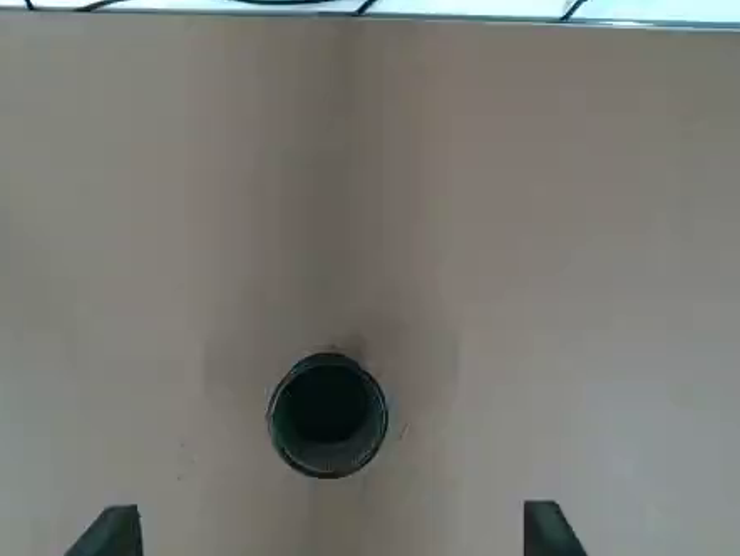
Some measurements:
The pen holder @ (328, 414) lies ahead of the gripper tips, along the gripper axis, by 38.8 centimetres.
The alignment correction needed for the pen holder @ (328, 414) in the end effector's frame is 3.1 centimetres to the left and 10.6 centimetres down.
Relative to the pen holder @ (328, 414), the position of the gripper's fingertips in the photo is lower.
